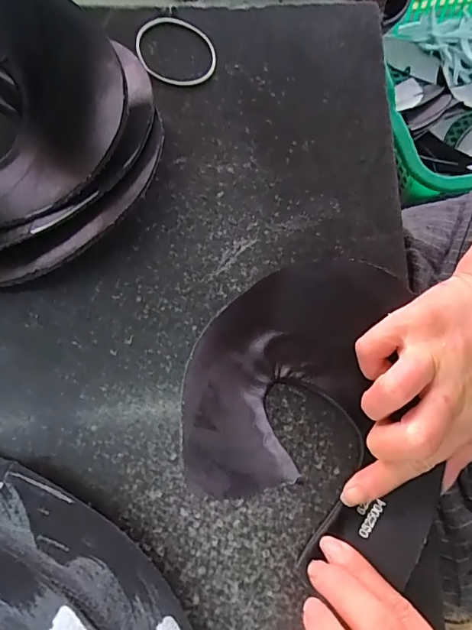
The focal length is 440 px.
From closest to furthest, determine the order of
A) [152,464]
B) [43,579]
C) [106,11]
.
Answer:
[43,579] < [152,464] < [106,11]

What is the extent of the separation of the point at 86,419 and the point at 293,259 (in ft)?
0.506

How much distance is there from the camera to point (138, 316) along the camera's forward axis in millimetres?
265

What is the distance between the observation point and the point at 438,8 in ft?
2.278

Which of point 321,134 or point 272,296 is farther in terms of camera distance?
point 321,134

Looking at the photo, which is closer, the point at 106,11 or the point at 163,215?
the point at 163,215

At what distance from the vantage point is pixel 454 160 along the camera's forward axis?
0.564 meters

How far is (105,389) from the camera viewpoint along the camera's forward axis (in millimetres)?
256

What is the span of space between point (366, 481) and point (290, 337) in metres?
0.086

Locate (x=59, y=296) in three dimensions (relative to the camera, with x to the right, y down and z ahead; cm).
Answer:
(-10.6, -1.1, 26.6)

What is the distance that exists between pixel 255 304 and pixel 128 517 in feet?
0.443

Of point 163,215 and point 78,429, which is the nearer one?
point 78,429

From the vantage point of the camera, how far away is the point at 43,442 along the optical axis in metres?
0.250

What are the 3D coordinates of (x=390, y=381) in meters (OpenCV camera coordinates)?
(0.074, 0.031, 0.210)

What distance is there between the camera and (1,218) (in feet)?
0.856

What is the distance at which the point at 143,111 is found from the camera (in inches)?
9.86

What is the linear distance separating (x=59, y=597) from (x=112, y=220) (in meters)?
0.187

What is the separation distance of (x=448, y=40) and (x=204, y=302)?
690mm

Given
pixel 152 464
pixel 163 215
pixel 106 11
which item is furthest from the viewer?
pixel 106 11

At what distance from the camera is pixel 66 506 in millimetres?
225

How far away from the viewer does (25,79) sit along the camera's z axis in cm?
26.6

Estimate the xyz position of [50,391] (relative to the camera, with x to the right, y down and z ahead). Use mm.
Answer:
(-107, 44, 255)

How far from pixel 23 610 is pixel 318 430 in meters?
0.169
